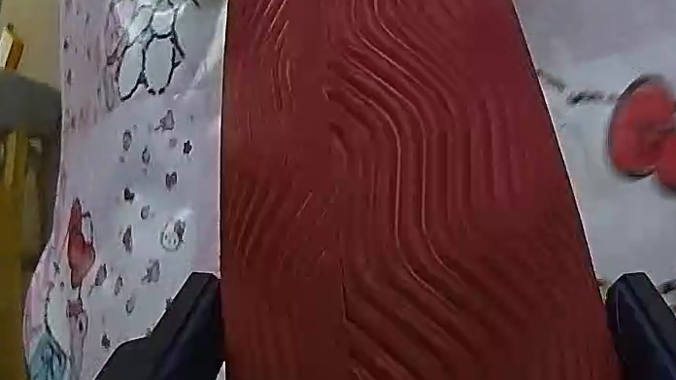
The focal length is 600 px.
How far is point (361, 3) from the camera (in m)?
0.103
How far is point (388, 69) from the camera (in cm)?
9.7
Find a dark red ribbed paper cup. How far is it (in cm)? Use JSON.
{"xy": [422, 353], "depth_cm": 7.8}
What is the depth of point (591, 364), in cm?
8.4
